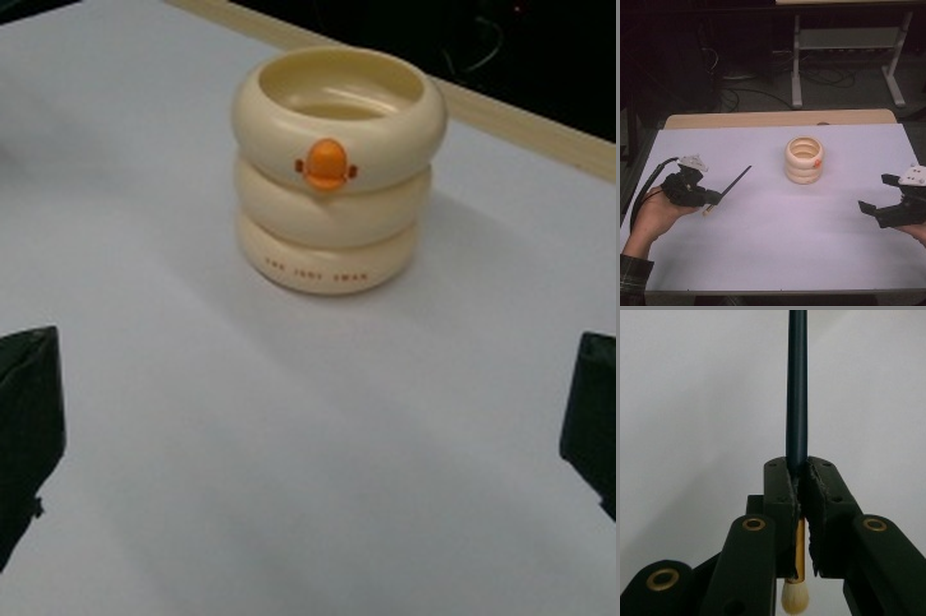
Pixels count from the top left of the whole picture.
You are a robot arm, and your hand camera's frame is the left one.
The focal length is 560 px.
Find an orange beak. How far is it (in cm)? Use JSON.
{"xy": [337, 165], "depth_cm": 23.3}
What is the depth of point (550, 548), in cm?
21.2
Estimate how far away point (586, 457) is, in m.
0.09
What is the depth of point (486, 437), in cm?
24.5
